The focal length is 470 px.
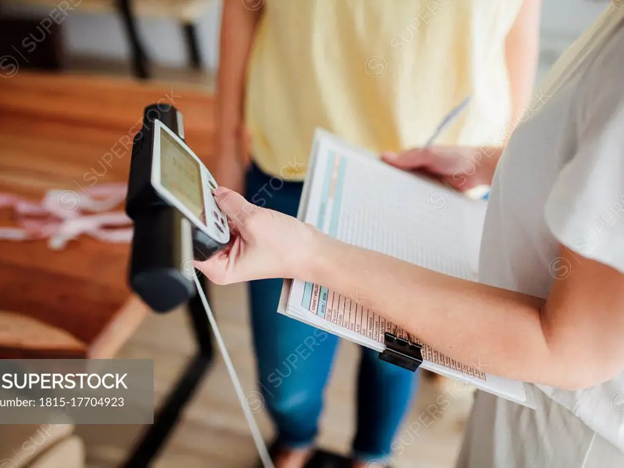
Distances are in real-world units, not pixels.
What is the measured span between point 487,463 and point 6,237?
867 millimetres

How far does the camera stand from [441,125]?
67 centimetres

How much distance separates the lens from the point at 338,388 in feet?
4.24

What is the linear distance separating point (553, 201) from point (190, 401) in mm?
1132

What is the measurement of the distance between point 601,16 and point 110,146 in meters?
0.98

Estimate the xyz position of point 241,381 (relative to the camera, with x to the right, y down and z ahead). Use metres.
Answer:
(-0.19, 0.40, 1.27)

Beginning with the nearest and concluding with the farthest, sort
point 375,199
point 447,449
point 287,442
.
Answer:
point 375,199 → point 287,442 → point 447,449

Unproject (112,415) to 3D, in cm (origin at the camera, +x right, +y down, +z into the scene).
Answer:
(-50, 46, 116)

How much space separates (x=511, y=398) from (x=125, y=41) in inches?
87.2

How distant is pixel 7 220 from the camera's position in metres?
0.89

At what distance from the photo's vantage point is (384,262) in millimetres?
423

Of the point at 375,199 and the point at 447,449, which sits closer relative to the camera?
the point at 375,199

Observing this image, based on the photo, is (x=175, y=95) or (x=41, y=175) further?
(x=175, y=95)

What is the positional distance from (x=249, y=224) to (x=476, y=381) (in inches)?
9.4

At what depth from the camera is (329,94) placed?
0.67 m

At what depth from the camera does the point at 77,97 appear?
46.5 inches

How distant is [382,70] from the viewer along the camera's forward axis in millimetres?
642

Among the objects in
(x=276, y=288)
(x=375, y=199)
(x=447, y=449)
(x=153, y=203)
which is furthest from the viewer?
(x=447, y=449)

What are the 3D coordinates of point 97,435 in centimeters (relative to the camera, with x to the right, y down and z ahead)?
(-54, 51, 116)

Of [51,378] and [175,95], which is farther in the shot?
[175,95]

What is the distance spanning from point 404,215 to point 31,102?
1044 millimetres

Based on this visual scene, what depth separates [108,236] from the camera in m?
0.85

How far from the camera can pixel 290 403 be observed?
85 cm
